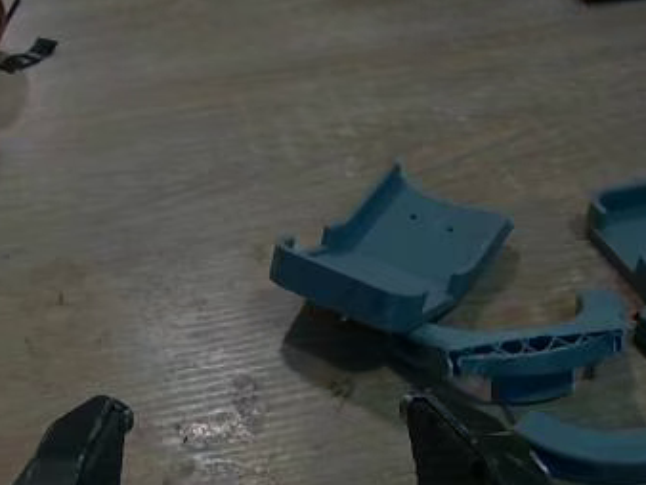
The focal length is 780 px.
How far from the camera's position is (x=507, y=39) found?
1.338 feet

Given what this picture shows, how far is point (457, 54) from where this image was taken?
39.5 cm

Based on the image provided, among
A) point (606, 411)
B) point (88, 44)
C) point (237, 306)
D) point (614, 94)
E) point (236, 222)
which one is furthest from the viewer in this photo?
point (88, 44)

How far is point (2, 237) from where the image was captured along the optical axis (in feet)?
0.94

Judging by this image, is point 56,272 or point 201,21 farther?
point 201,21

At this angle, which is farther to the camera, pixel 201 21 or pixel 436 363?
pixel 201 21

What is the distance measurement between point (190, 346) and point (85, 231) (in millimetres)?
79

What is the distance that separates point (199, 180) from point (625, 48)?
211mm

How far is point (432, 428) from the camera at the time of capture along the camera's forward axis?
104 mm

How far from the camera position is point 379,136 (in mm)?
336

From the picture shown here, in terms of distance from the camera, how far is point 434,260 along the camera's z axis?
0.26 meters

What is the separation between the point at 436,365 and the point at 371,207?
0.257 ft

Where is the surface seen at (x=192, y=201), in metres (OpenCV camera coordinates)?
(-0.051, -0.016, 0.302)

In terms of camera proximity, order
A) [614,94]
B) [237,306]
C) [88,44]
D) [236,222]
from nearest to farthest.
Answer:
[237,306] → [236,222] → [614,94] → [88,44]

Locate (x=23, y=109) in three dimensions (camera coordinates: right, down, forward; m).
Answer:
(-0.147, -0.066, 0.374)

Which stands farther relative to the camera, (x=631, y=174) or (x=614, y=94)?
(x=614, y=94)

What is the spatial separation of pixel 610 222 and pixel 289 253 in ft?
0.38

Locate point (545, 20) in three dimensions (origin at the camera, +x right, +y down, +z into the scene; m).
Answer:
(0.110, -0.110, 0.422)

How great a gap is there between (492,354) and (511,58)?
0.707 ft

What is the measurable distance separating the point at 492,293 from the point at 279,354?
71 mm

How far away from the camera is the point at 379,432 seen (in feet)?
0.68

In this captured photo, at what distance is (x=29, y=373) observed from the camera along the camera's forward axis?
9.02 inches

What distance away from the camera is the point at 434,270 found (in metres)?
0.26
